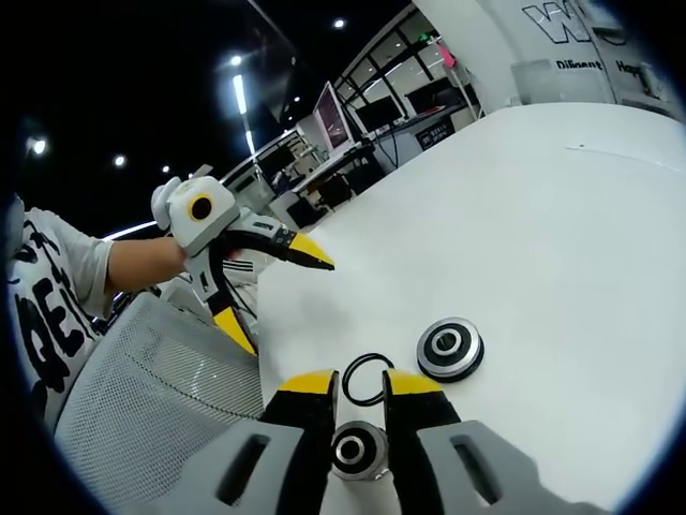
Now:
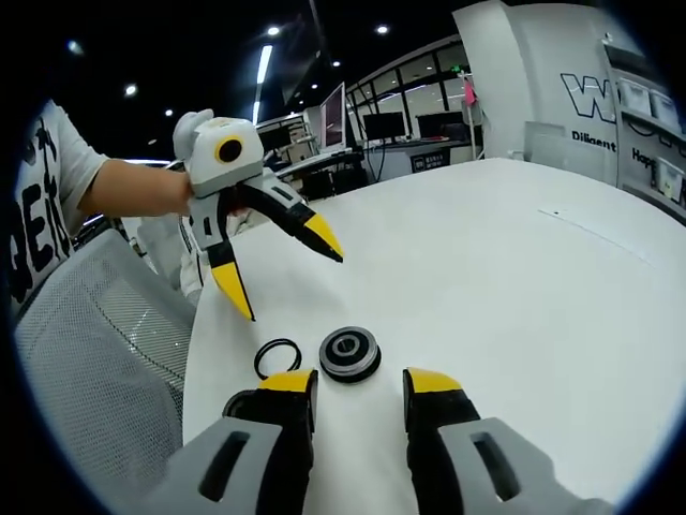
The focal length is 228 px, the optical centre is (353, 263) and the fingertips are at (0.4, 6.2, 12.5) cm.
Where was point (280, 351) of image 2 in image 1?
[369, 367]
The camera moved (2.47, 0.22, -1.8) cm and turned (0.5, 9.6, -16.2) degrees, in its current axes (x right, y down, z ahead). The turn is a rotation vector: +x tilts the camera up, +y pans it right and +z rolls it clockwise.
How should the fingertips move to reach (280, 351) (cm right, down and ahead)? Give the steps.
Match in image 1: (369, 367)
Lens distortion: too large to triangulate
Estimated depth ~ 18.2 cm
Right of the camera ~ -6.4 cm
Down from the camera ~ 7.7 cm
Offset = (right, down, depth) - fingertips = (-6.4, 7.7, 18.2) - (0.4, 6.2, 12.5) = (-6.8, 1.5, 5.7) cm
Between the fingers? no
